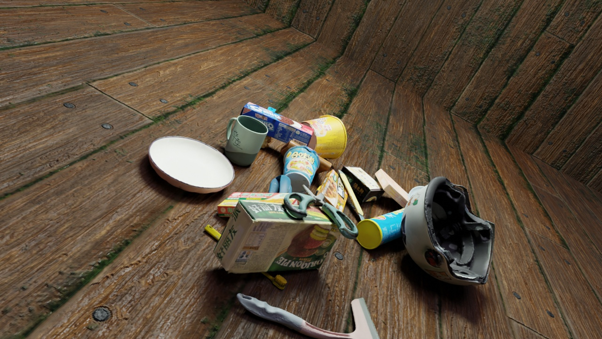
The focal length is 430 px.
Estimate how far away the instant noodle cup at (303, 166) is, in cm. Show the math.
Edge pixels: (301, 145), (301, 193)
Real size across the view ≈ 12.3 cm
Size in pixels = 193 - 145 = 48 px
Depth = focal length · real size / size in pixels = 430 · 12.3 / 48 = 110.2 cm
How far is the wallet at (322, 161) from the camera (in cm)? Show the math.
Edge pixels: (284, 145), (330, 169)
Real size across the view ≈ 14.5 cm
Size in pixels = √((330 - 284)² + (169 - 145)²) = 52 px
Depth = focal length · real size / size in pixels = 430 · 14.5 / 52 = 119.9 cm
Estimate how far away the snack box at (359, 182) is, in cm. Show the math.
Edge pixels: (354, 167), (374, 201)
Real size across the view ≈ 11.3 cm
Size in pixels = √((374 - 354)² + (201 - 167)²) = 39 px
Depth = focal length · real size / size in pixels = 430 · 11.3 / 39 = 124.6 cm
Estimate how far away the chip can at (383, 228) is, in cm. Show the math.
Edge pixels: (356, 238), (401, 225)
Real size across the view ≈ 11.7 cm
Size in pixels = √((401 - 356)² + (238 - 225)²) = 47 px
Depth = focal length · real size / size in pixels = 430 · 11.7 / 47 = 107.0 cm
